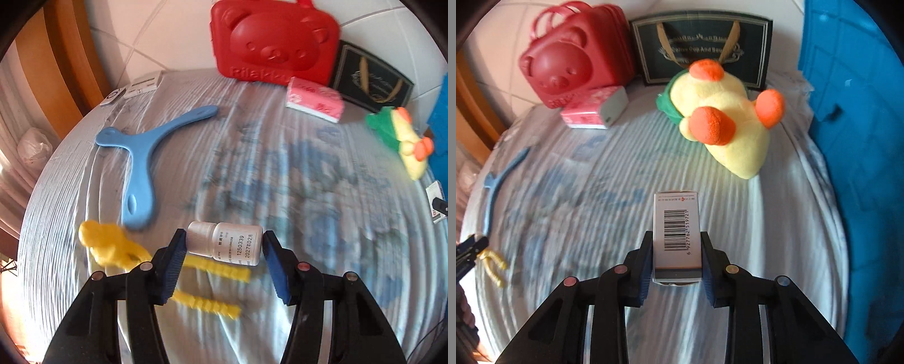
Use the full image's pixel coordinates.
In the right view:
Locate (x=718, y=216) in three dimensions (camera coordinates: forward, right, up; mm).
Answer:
(177, 43, -27)

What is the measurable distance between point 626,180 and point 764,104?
0.184m

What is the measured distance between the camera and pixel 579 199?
0.691 feet

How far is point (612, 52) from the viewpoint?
0.749ft

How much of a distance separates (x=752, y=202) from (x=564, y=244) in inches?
9.24

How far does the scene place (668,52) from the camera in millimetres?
247

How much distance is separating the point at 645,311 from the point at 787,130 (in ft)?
0.992

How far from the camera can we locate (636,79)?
1.220 feet

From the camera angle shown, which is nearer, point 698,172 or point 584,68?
point 698,172

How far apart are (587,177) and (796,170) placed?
290 millimetres

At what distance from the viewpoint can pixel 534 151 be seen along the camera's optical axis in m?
0.290

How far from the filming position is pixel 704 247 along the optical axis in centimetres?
9.5

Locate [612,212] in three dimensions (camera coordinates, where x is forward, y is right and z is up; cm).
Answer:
(19.5, -7.6, -2.6)

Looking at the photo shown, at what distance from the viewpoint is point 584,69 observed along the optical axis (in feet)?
0.795

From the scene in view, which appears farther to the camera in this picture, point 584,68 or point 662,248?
point 584,68

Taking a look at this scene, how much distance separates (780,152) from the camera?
20.3 cm

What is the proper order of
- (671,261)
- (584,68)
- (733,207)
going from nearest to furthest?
(671,261)
(733,207)
(584,68)
